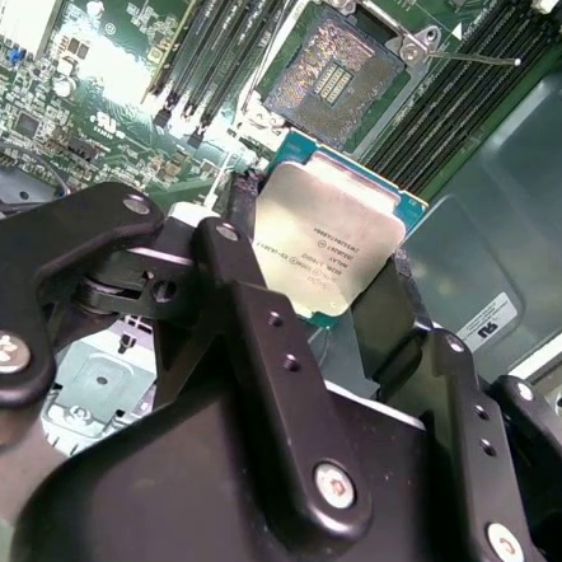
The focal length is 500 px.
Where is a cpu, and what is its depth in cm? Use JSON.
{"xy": [327, 254], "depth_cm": 14.7}
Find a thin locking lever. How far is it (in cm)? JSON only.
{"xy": [479, 59], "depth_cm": 25.4}
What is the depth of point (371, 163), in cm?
29.0
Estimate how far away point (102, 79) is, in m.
0.269
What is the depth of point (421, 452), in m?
0.089
